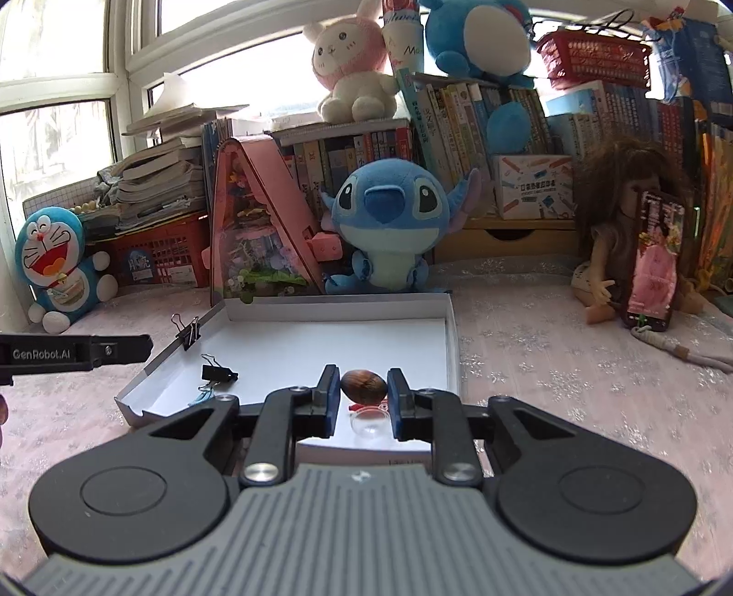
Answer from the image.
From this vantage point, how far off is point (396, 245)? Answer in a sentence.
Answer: The estimated depth of point (396, 245) from the camera is 40.8 cm.
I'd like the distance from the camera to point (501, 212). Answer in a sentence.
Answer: Measured from the camera, point (501, 212) is 47.6 cm away.
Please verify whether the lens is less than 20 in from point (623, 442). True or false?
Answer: true
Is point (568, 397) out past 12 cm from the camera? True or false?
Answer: true
